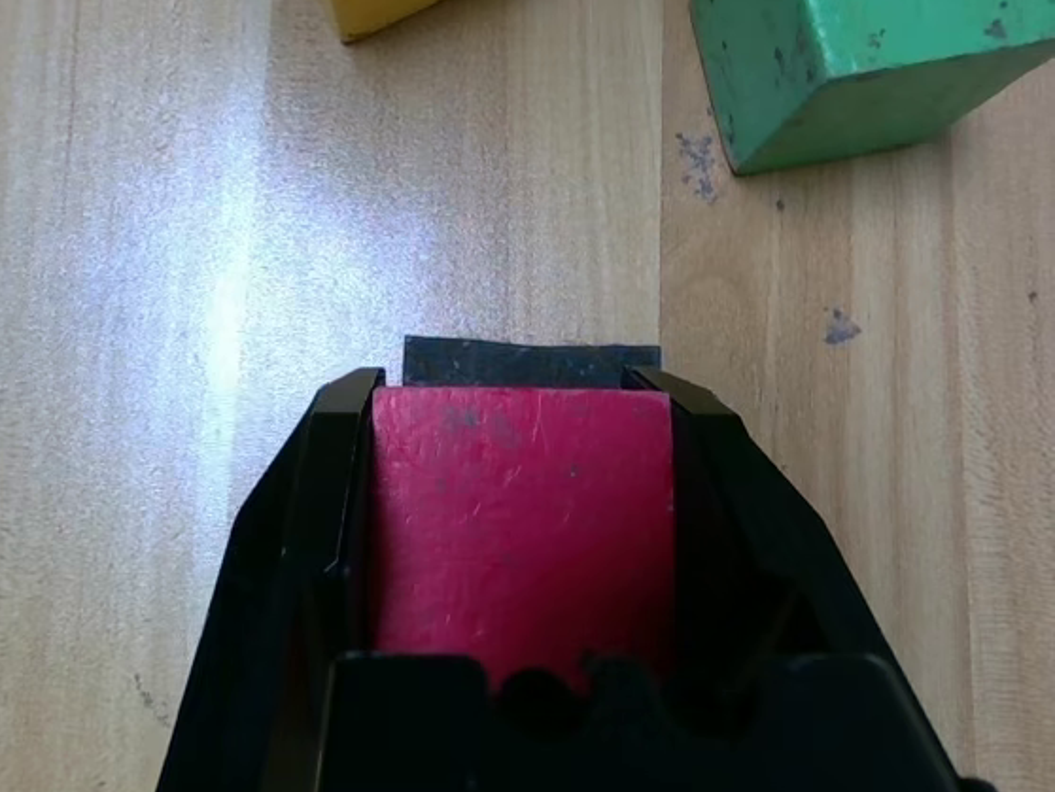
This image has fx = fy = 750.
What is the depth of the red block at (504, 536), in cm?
10.3
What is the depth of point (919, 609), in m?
0.138
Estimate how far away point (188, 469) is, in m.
0.146
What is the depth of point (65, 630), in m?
0.142
